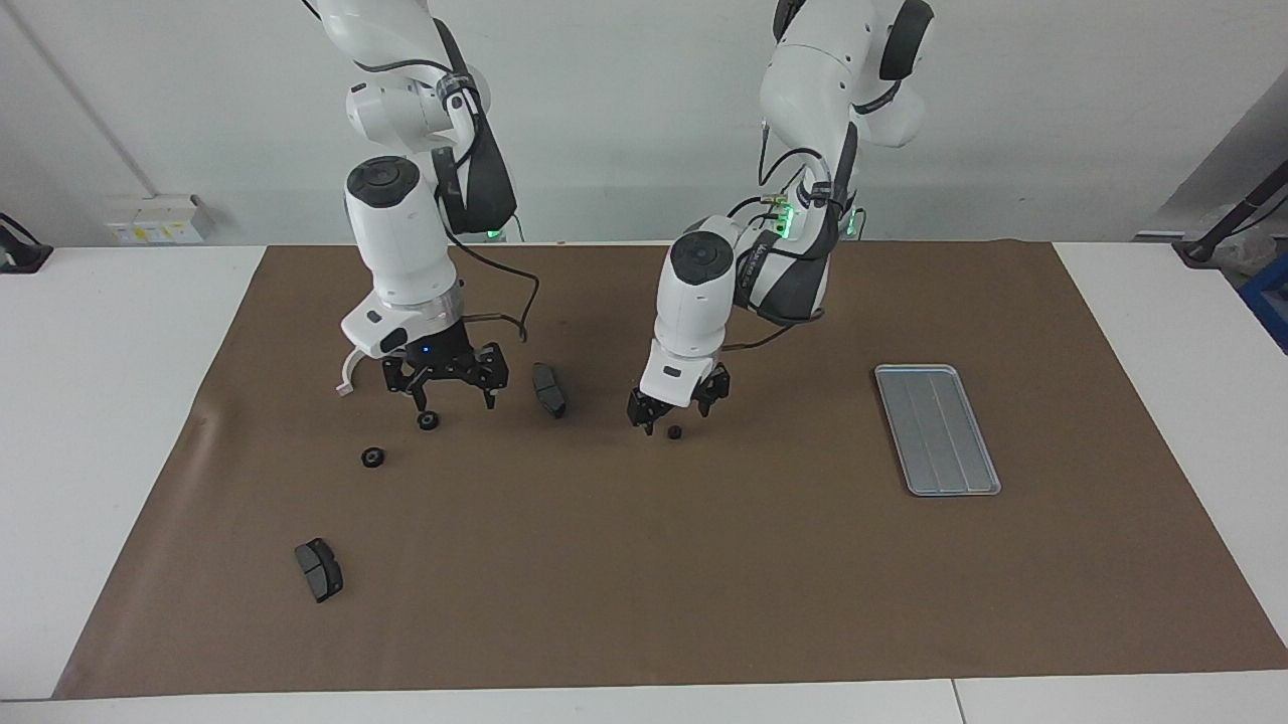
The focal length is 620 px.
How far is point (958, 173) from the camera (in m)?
1.922
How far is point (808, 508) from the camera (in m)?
0.922
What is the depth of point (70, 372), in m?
1.031
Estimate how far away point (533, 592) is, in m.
0.843
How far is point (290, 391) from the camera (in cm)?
102.4
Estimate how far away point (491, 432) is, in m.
0.990
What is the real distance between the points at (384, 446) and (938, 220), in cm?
187.8
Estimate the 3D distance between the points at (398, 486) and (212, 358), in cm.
43.6
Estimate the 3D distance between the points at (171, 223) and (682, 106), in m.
1.553
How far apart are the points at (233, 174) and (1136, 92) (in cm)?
258.3
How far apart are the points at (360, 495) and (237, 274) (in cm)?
56.7
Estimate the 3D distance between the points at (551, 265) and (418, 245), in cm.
60.0
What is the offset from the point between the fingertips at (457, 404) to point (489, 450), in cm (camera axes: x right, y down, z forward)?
1.2, 8.1, 12.8
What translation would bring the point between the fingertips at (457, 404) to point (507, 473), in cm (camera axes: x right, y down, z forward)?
4.5, 11.2, 10.5
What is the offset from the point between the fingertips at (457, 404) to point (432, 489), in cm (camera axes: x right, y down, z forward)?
-6.3, 13.2, 8.4
